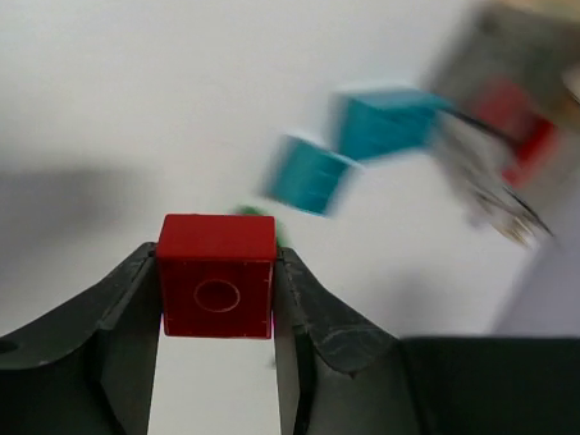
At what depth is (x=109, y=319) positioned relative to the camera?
88mm

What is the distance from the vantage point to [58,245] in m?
0.189

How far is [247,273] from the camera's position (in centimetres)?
13.6

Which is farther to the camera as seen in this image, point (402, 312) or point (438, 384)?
point (402, 312)

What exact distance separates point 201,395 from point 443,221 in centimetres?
25.5

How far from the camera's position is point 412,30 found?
0.285 m

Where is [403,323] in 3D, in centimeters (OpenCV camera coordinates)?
(10.9, 10.2, 50.2)

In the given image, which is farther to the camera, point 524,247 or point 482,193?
point 524,247

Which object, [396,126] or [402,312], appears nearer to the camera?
[396,126]

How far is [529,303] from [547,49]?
569 millimetres

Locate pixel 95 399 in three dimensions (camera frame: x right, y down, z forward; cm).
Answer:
(-3.0, 2.8, 7.6)

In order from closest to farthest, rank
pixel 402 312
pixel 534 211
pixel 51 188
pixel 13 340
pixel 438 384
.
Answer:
pixel 438 384 → pixel 13 340 → pixel 51 188 → pixel 534 211 → pixel 402 312

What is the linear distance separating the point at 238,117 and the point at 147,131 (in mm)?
46

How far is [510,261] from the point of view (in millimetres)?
660

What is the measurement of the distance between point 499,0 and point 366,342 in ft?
0.967

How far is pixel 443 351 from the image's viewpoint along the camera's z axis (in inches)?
1.41

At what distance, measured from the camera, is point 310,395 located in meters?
0.075

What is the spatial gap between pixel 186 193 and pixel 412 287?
0.304m

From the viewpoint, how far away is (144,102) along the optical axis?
7.34 inches

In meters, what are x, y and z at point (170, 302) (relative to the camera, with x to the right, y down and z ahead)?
(-0.034, 0.024, 0.140)

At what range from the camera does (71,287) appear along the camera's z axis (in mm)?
203

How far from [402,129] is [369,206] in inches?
2.88

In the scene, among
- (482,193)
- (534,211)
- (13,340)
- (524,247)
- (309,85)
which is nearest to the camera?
(13,340)
